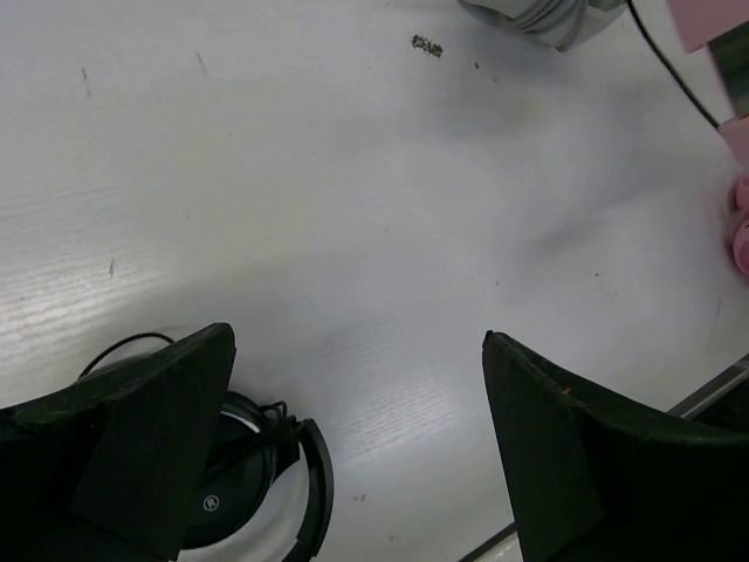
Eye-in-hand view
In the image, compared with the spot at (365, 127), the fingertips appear lower.
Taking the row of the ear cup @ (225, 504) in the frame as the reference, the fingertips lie above it.
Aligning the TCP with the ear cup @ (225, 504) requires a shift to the left.
